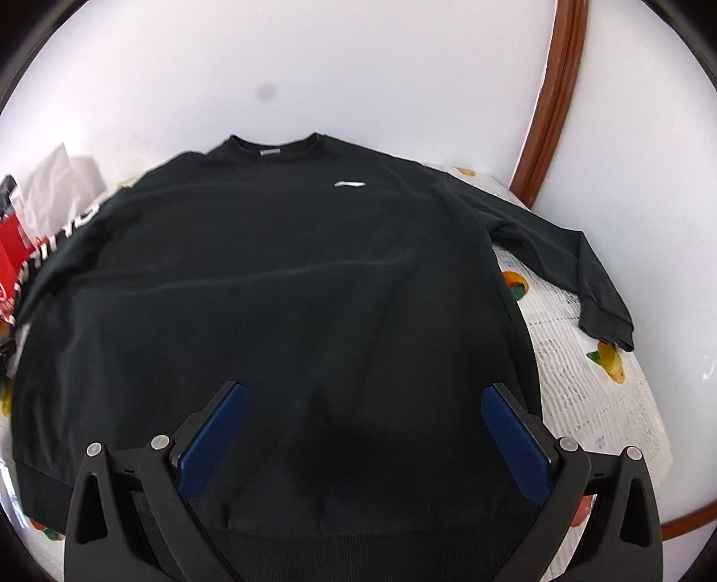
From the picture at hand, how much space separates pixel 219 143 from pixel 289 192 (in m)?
0.245

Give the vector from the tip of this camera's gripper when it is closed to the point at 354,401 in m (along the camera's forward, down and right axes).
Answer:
(0.036, 0.023, -0.007)

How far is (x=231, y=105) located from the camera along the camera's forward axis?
356mm

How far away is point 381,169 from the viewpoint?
422mm

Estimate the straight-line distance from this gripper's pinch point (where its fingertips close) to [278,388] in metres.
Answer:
0.064

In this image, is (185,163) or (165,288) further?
(185,163)

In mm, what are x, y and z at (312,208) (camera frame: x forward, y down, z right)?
(316, -119, -63)

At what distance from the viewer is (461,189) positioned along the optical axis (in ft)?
1.315

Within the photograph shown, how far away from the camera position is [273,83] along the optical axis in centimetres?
34.6

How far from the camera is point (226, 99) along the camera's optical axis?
1.132 ft

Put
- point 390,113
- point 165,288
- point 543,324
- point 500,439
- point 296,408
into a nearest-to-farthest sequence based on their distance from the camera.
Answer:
1. point 500,439
2. point 296,408
3. point 165,288
4. point 543,324
5. point 390,113

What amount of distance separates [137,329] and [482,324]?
28.9cm

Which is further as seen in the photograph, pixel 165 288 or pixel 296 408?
pixel 165 288

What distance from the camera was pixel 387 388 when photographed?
17.5cm

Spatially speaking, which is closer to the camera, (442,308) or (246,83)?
(442,308)

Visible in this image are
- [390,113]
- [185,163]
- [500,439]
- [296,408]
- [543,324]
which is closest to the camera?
[500,439]

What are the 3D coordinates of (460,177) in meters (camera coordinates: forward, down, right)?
(0.485, -0.259, 0.193)

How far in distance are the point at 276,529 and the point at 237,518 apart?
22mm

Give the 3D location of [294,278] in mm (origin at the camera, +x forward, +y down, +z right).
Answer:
(218, -22, -56)

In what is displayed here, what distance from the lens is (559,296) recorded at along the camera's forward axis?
283 millimetres

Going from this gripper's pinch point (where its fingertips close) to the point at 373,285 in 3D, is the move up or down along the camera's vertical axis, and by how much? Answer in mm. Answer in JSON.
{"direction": "up", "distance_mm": 54}

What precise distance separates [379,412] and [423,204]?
282mm

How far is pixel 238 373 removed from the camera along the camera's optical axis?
163 mm

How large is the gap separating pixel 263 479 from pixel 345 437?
0.181ft

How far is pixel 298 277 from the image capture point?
0.219m

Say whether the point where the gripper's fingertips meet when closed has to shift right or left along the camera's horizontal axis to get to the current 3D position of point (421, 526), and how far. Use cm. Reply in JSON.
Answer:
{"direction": "right", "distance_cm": 3.2}

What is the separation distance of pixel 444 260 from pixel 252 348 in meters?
0.199
